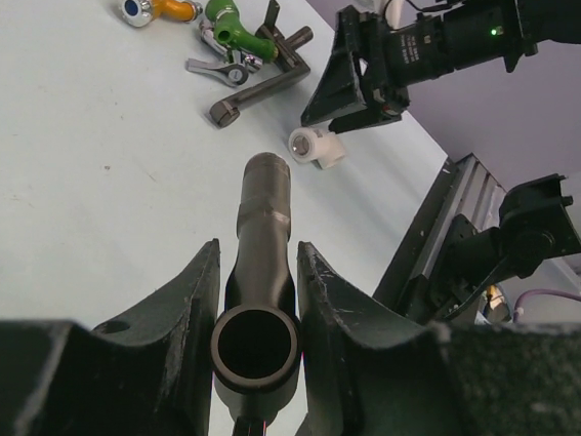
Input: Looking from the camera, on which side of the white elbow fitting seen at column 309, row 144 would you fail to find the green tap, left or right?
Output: right
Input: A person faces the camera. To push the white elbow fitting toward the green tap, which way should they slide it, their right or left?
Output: right
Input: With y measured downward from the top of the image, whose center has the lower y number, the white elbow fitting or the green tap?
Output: the green tap
